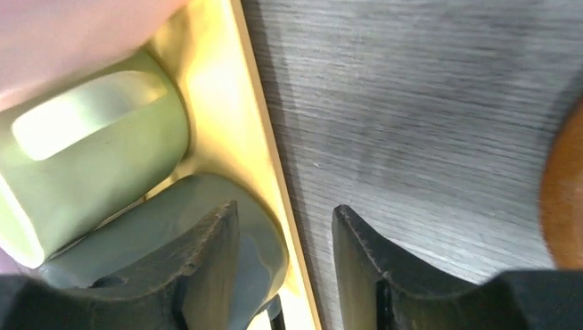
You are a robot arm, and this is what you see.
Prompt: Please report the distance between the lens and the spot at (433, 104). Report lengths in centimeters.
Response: Approx. 12.8 cm

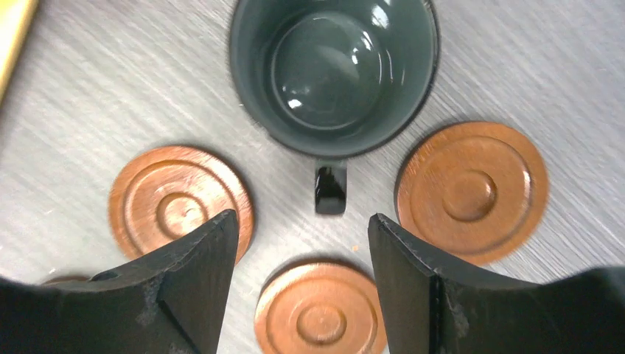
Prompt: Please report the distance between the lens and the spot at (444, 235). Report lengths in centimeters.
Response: Approx. 23.9 cm

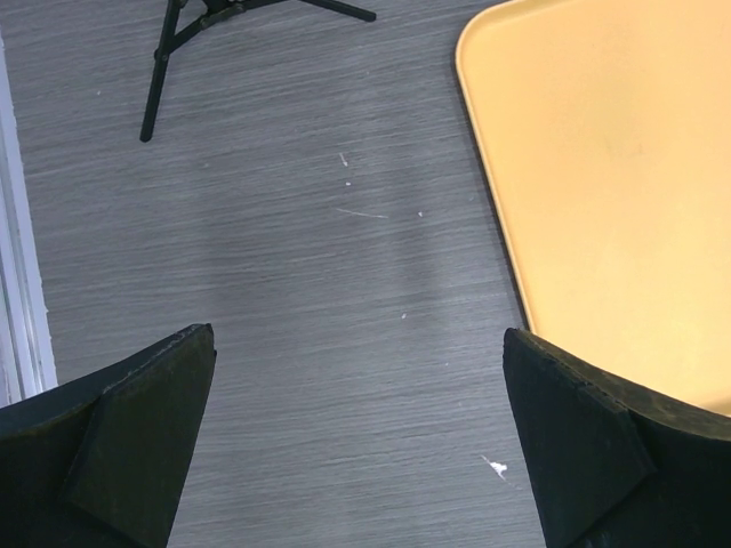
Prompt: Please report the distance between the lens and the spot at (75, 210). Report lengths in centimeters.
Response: Approx. 37.0 cm

